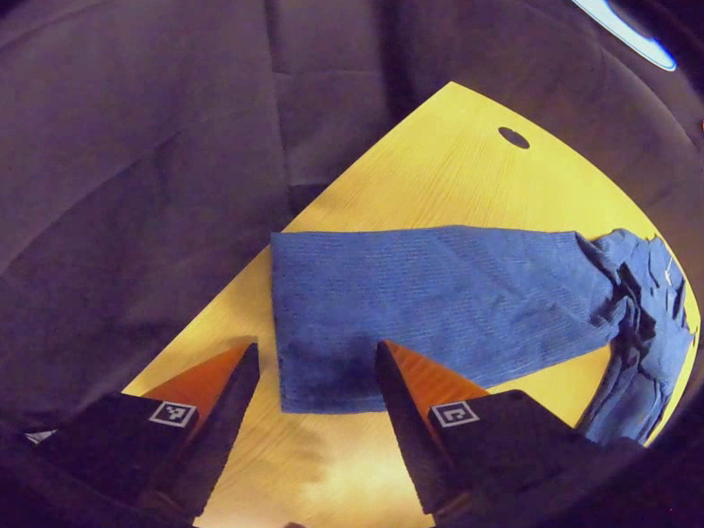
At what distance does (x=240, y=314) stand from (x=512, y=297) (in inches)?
8.33

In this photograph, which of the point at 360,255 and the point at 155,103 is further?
the point at 155,103

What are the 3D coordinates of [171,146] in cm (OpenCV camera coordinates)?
(-30.5, -23.0, 38.1)

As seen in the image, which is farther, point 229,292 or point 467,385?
point 229,292

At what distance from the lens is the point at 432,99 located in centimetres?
36.5

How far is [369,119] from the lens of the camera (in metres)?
0.598

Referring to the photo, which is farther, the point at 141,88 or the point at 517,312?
the point at 141,88

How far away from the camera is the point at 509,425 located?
67 mm

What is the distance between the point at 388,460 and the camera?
0.456 feet

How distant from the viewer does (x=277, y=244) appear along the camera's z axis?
0.200 metres

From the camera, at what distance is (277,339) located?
16.7 cm

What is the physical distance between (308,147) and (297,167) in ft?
0.215

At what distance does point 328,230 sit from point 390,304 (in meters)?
0.079

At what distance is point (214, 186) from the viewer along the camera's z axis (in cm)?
52.0

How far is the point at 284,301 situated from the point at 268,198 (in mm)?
544

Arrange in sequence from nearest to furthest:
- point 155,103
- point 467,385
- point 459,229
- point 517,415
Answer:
point 517,415 → point 467,385 → point 459,229 → point 155,103

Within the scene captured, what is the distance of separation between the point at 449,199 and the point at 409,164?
0.191ft

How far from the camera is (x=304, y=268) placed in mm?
196

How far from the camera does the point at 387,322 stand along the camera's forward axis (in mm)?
188

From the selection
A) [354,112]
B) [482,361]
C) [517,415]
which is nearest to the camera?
[517,415]

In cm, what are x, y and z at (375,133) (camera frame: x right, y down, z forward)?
(6.7, -36.6, 64.2)

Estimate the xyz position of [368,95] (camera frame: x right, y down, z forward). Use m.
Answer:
(0.049, -0.417, 0.529)

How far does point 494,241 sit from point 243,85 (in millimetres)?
485
